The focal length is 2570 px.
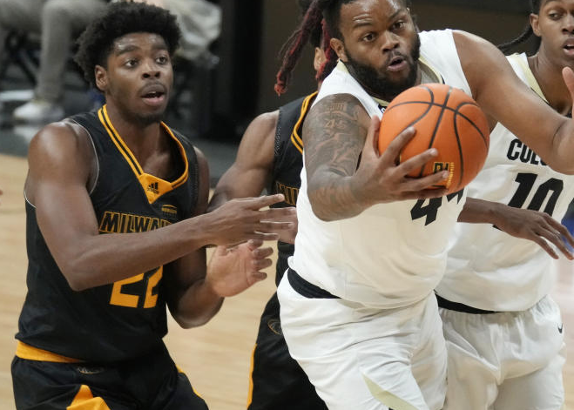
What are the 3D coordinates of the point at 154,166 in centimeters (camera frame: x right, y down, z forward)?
(-37, -11, 718)

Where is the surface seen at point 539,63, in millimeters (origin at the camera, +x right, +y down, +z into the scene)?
(711, -397, 7234)

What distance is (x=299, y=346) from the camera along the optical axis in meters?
6.47

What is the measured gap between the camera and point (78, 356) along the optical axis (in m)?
6.93

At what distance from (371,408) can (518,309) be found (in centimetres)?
116

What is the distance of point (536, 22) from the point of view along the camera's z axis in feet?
24.6

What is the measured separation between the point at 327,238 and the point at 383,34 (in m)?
0.51

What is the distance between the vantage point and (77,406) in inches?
266

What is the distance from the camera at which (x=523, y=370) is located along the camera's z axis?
23.4ft

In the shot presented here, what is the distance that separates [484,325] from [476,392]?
188 mm

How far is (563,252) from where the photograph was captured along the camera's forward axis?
6.95 meters

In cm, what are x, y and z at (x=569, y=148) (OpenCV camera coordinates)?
(67, -13, 611)

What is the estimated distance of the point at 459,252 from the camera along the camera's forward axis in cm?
719

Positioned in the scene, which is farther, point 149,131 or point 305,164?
point 149,131

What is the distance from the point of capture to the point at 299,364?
7093 mm

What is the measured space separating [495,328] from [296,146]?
825mm

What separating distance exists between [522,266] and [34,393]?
1408mm

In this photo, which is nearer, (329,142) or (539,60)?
(329,142)

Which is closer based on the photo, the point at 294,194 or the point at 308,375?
the point at 308,375

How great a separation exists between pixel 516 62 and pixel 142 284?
1.23 meters

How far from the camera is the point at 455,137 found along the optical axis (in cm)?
555
